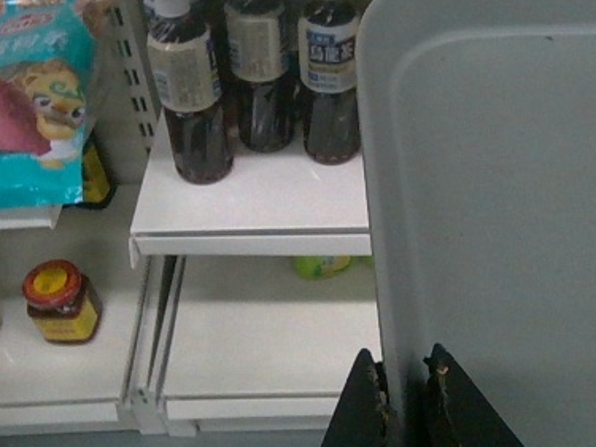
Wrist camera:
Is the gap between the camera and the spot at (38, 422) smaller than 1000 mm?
yes
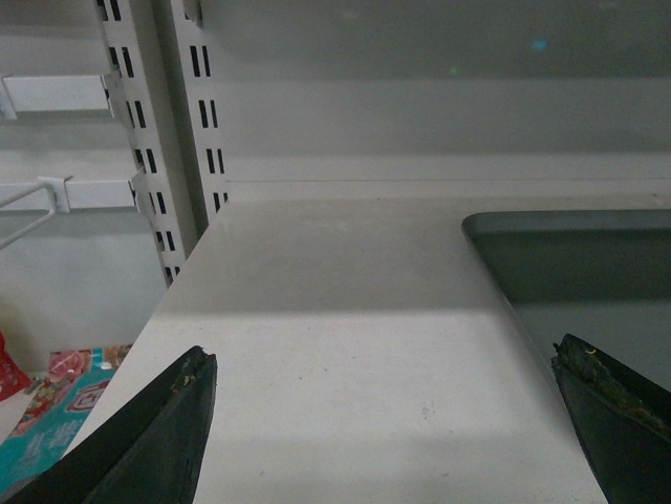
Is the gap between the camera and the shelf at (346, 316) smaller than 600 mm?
yes
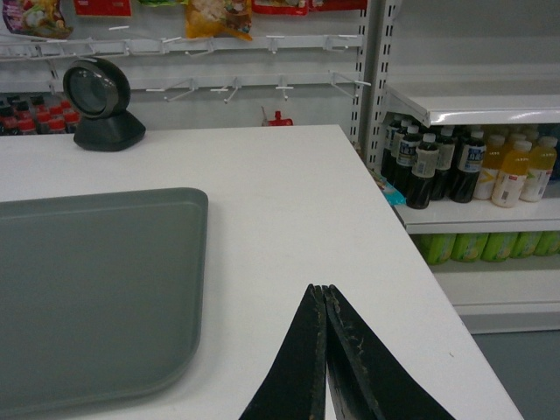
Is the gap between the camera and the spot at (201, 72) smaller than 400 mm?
no
